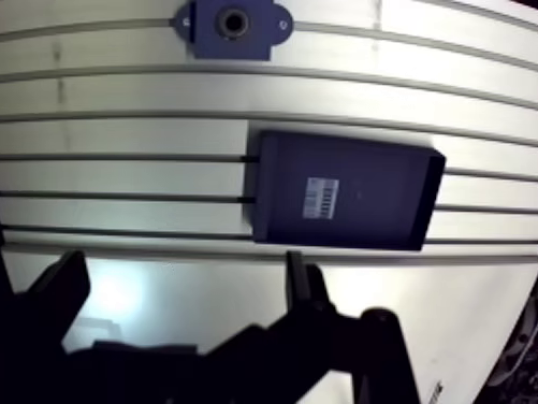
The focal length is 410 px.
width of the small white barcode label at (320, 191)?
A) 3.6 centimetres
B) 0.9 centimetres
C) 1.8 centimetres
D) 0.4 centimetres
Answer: A) 3.6 centimetres
